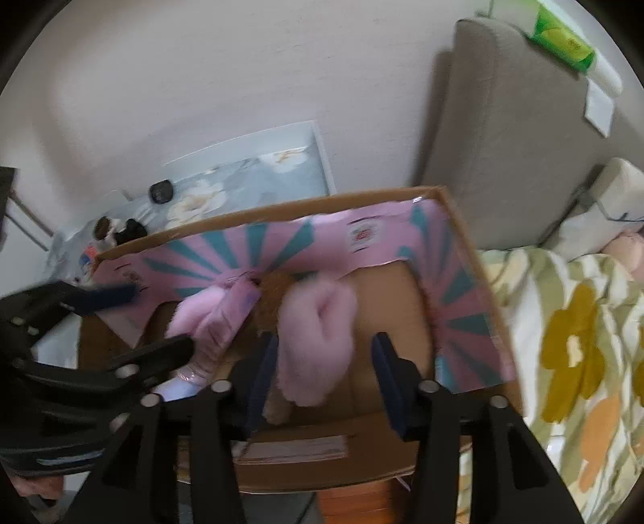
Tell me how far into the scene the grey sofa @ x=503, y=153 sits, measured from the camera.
0.217 m
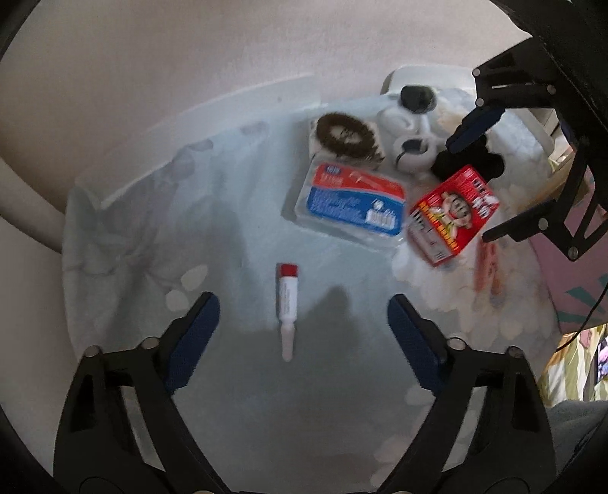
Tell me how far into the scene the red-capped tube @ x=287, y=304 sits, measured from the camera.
0.137 m
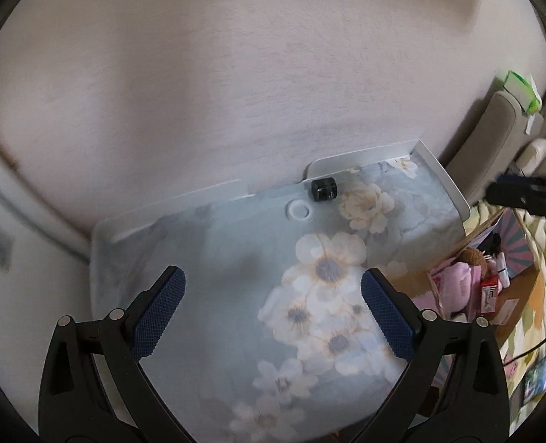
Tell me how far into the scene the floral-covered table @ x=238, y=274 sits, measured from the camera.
0.262 m
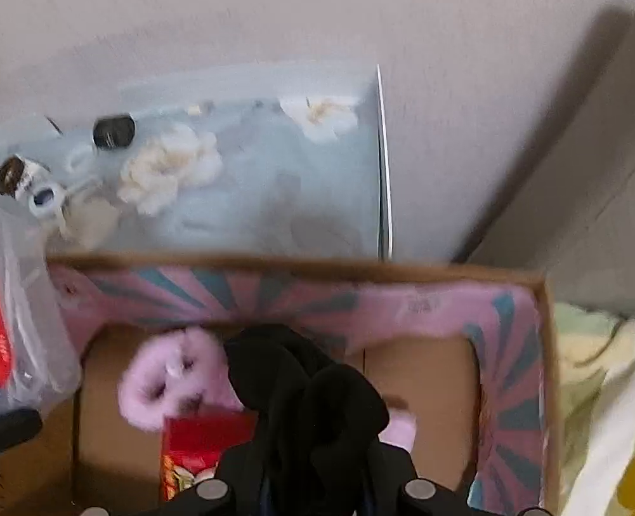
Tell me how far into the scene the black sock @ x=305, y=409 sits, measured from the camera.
0.095 m
